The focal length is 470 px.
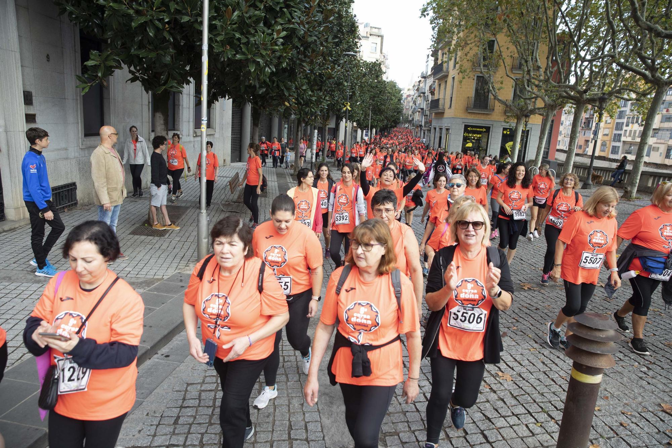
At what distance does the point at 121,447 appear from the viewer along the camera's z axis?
133 inches

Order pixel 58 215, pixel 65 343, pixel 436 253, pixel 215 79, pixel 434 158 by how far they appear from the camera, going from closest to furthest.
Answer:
pixel 65 343
pixel 436 253
pixel 58 215
pixel 215 79
pixel 434 158

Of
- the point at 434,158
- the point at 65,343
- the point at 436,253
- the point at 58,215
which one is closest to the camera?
the point at 65,343

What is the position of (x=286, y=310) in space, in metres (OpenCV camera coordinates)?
(-0.34, 0.59, 3.20)

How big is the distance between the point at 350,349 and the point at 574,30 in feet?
66.7

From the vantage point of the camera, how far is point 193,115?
1983 centimetres

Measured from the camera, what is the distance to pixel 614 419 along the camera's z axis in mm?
4070

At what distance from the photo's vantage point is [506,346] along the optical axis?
18.0 feet

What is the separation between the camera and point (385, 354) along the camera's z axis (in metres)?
2.86

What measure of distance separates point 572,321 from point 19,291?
6238 mm

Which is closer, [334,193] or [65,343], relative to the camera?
[65,343]

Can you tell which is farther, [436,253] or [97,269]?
[436,253]

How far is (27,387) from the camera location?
3.85 metres

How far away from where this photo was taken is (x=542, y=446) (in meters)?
3.66

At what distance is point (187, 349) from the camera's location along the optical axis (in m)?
5.09

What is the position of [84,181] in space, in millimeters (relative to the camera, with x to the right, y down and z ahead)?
(-6222, -1047, 11539)

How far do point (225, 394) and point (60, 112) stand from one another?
397 inches

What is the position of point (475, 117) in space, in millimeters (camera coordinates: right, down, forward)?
(13024, -9881, 43406)

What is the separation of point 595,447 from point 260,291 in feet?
9.58

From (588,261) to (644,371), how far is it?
1.30 m

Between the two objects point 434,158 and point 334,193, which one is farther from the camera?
point 434,158

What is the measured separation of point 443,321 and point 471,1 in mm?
20725

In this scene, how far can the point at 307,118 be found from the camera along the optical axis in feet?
55.3
